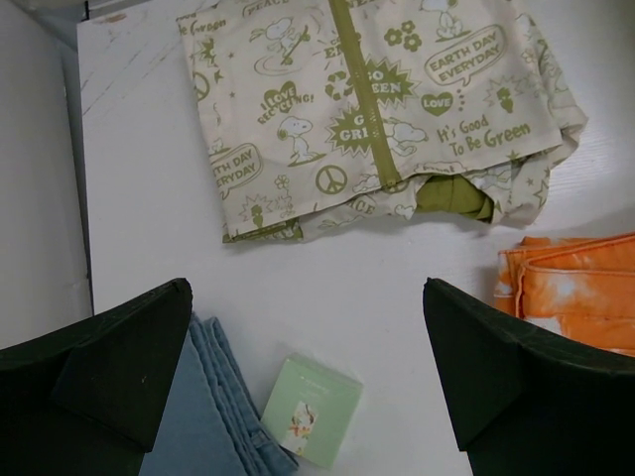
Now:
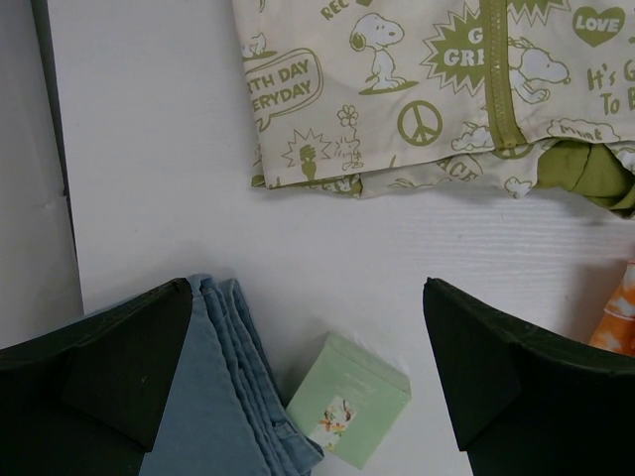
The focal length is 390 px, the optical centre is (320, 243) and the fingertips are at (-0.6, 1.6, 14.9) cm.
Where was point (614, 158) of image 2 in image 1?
[470, 183]
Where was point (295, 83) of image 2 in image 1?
[244, 166]
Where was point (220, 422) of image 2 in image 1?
[206, 439]
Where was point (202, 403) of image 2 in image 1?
[191, 423]
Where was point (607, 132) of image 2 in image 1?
[458, 166]
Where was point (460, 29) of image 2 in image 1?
[348, 117]
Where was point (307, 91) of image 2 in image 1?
[252, 170]
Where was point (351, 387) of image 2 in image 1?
[311, 391]
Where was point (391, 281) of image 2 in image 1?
[335, 303]
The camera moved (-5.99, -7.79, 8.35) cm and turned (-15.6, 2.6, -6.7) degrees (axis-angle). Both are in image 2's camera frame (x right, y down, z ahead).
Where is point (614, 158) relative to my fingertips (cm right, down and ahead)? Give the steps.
In image 1: (470, 183)
Lens distortion: small
Corrected for the turn = (470, 183) rotated by (15.6, -2.6, 6.7) degrees = (473, 88)
Disparity in x = 473 - 614 = -141 px
Pixels from centre = 473 - 320 = 153 px
Depth = (focal length × move right - pixels from centre × move ahead) / disparity = (390 × (-5.99) - 153 × 8.35) / (-141) = (-2336.1 - 1277.55) / (-141) = -3613.65 / (-141) = 25.6 cm
Right of the camera ≈ 19.6 cm
Down from the camera ≈ -5.7 cm
From the fingertips = (right, down, depth) - fingertips = (19.6, -5.7, 25.6) - (-0.6, 1.6, 14.9) = (20.2, -7.3, 10.7) cm
Would the fingertips close on that exact spot? no
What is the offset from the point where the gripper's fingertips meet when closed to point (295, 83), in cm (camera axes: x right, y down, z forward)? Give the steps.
In image 1: (244, 166)
Lens distortion: small
Corrected for the turn = (244, 166) rotated by (15.6, -2.6, 6.7) degrees = (234, 34)
Disparity in x = 234 - 295 = -61 px
Pixels from centre = 234 - 320 = -86 px
Depth = (focal length × move right - pixels from centre × move ahead) / disparity = (390 × (-5.99) - (-86) × 8.35) / (-61) = (-2336.1 - (-718.1)) / (-61) = -1618 / (-61) = 26.5 cm
Right of the camera = (x - centre x) × depth / focal length = (295 - 320) × 26.5 / 390 = -1.7 cm
Down from the camera = (y - centre y) × depth / focal length = (83 - 243) × 26.5 / 390 = -10.9 cm
From the fingertips = (right, down, depth) - fingertips = (-1.7, -10.9, 26.5) - (-0.6, 1.6, 14.9) = (-1.1, -12.5, 11.6) cm
Would the fingertips close on that exact spot? no
